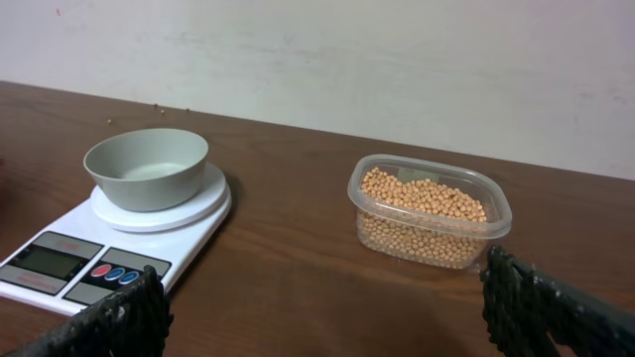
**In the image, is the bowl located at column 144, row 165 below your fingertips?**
No.

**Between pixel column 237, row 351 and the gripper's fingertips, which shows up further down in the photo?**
In the photo, pixel column 237, row 351 appears further down.

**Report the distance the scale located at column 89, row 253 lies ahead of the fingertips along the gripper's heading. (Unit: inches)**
Depth-wise, along the approach, the scale lies in front of the fingers by 6.5 in.

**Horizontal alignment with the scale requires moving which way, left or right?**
Measured against the claw, the scale lies left.

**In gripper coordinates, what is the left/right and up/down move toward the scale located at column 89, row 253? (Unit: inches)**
The sideways and vertical offset from the gripper's axis to the scale located at column 89, row 253 is 8.2 in left and 4.6 in down.

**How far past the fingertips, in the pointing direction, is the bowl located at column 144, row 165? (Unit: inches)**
In the gripper's forward direction, the gap from the tips to the bowl located at column 144, row 165 measures 11.1 in.

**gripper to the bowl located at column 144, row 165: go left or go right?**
The bowl located at column 144, row 165 is positioned to the gripper's left.

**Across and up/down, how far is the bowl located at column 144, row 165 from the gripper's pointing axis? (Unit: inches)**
To center the bowl located at column 144, row 165 on the tool axis, the gripper moves 8.1 in left and 3.0 in down.

